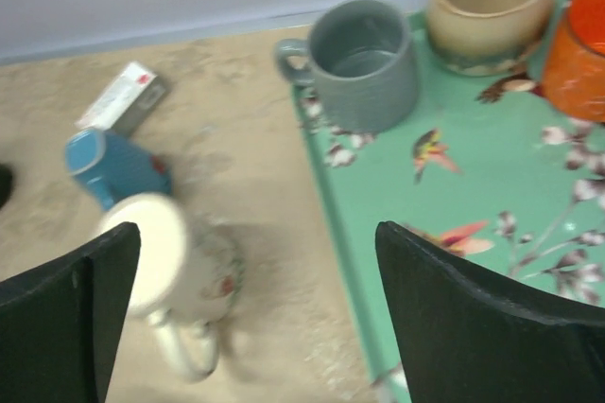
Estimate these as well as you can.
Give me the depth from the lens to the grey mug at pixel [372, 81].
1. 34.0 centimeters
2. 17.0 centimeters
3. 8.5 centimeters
1
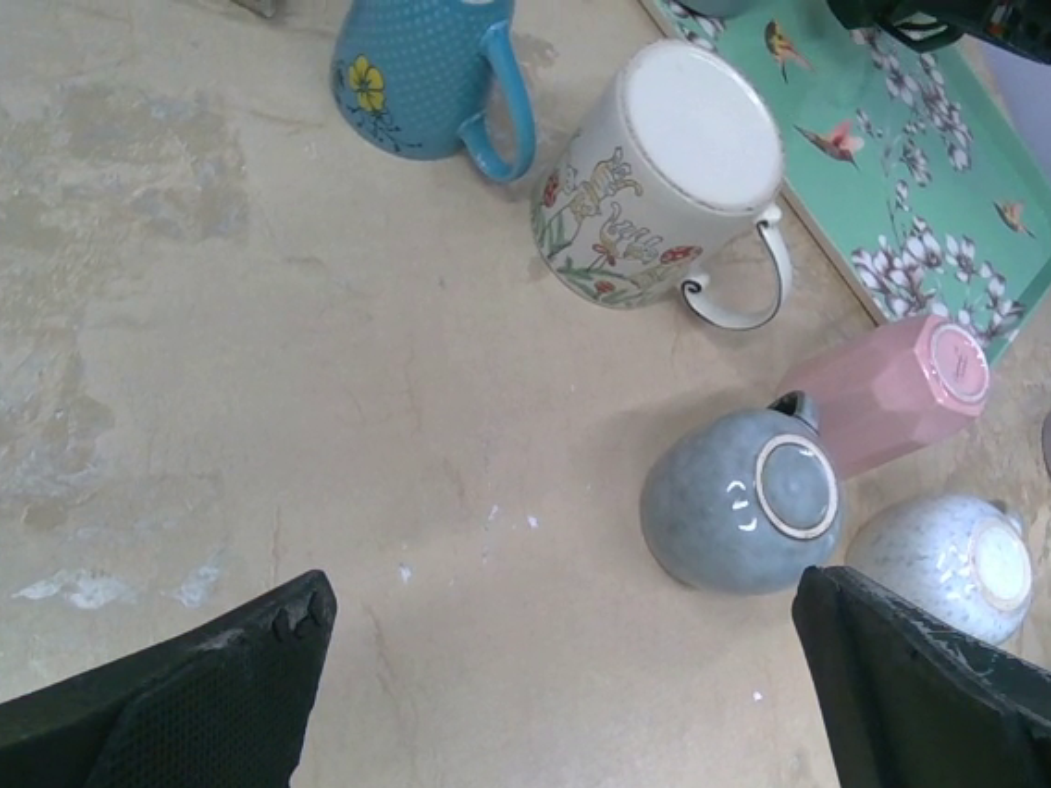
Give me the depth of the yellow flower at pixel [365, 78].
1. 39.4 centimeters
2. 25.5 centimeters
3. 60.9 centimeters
1
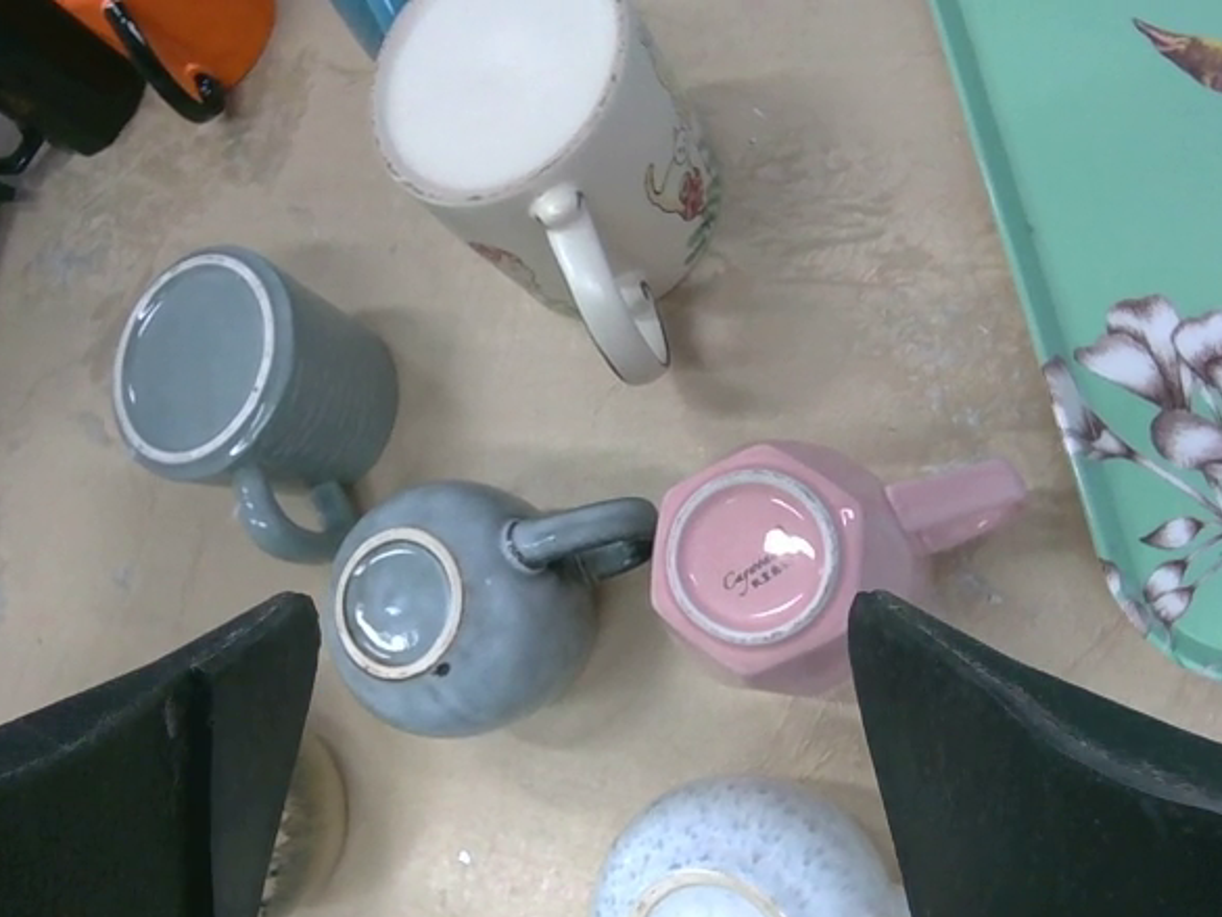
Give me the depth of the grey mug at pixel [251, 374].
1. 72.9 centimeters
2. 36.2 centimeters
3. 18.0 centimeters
2
